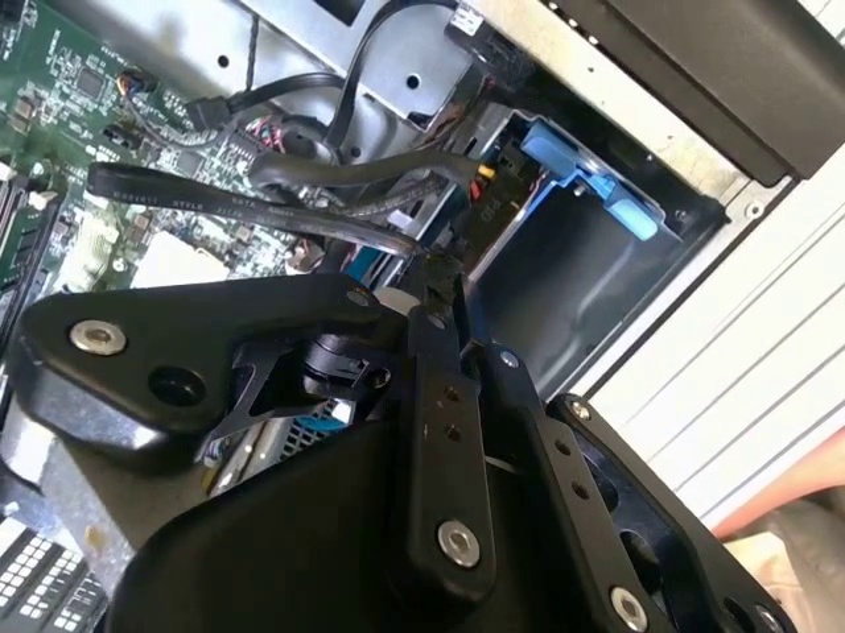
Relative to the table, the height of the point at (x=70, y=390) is 25.3cm.
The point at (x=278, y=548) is 26.3cm above the table.
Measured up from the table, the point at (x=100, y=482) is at 25.8cm.
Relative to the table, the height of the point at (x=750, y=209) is 16.4cm.
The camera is 30.6cm above the table.
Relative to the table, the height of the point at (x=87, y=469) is 25.7cm.
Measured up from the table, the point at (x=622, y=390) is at 0.0cm.
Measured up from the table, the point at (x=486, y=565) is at 26.2cm.
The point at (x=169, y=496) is 25.6cm above the table.
